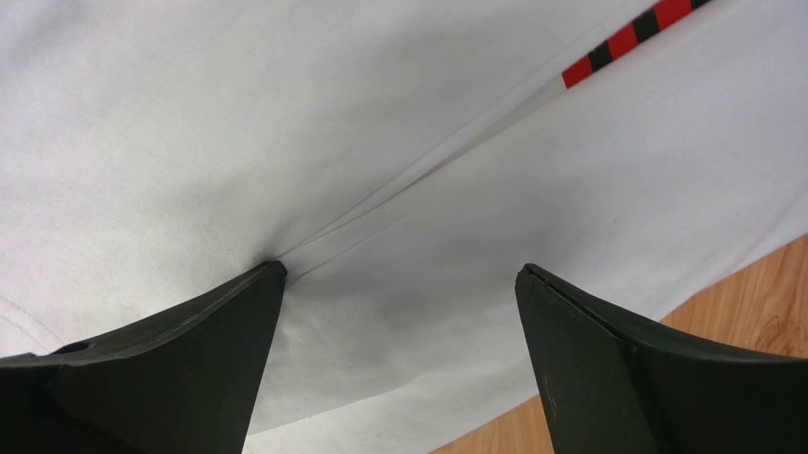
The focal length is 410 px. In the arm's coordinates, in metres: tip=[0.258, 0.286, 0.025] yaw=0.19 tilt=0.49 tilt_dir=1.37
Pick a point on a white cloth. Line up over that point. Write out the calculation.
White cloth: pixel (237, 133)
Where the gripper would land: (392, 258)
Offset right in the picture ≈ -0.049 m
Offset up in the picture ≈ 0.052 m
Picture right, in the arm's axes = (cos(yaw), sin(yaw)) = (cos(0.19), sin(0.19)) = (0.982, 0.189)
Picture up, in the arm's axes = (-sin(yaw), cos(yaw)) = (-0.189, 0.982)
Move = offset right × picture right + offset up × picture up = -0.049 × (0.982, 0.189) + 0.052 × (-0.189, 0.982) = (-0.058, 0.042) m
New position = tip + move = (0.258, 0.286) + (-0.058, 0.042) = (0.200, 0.328) m
Length of the move = √((-0.058)² + 0.042²) = 0.072 m
Lined up before moving (within 0.02 m)? 0.072 ≥ 0.02, so no
